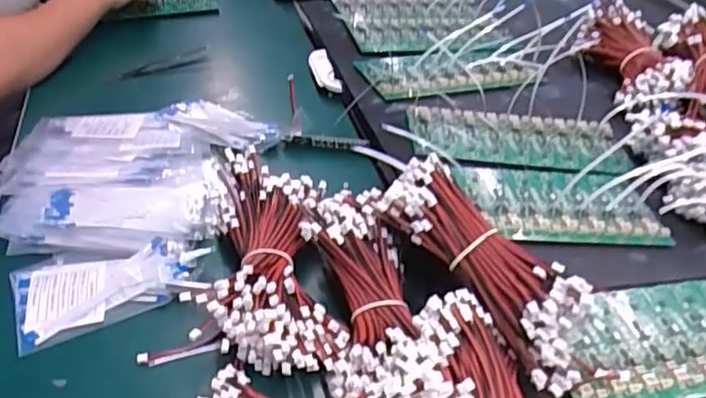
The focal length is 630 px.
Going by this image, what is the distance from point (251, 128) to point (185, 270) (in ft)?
0.62

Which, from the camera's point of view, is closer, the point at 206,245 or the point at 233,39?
the point at 206,245

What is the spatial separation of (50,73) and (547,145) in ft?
1.79

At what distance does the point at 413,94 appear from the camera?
2.066 ft

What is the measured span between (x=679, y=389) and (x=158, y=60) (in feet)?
1.93

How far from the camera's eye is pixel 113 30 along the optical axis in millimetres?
750

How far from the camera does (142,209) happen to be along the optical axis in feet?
1.64

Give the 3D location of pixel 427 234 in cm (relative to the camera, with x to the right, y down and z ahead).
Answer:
(4.9, 2.3, 43.3)

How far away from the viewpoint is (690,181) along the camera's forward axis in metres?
0.53

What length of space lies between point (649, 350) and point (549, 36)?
369 mm

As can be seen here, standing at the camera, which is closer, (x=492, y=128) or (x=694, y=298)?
(x=694, y=298)

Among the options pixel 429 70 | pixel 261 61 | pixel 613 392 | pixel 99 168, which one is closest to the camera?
pixel 613 392

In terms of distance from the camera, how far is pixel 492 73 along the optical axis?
2.267ft

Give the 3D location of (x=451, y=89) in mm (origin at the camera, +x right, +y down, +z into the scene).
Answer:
(101, -114, 662)

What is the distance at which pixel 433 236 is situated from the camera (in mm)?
432

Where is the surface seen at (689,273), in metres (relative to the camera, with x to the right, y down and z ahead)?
(0.247, 0.054, 0.502)

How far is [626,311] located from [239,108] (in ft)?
1.34

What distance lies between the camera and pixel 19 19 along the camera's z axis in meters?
0.66

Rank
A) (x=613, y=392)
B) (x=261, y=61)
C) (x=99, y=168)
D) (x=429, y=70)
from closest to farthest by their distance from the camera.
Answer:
(x=613, y=392) < (x=99, y=168) < (x=429, y=70) < (x=261, y=61)

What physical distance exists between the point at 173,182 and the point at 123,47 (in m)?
0.28

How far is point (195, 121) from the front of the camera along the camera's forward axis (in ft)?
2.01

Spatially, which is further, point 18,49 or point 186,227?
point 18,49

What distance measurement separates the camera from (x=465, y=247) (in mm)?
427
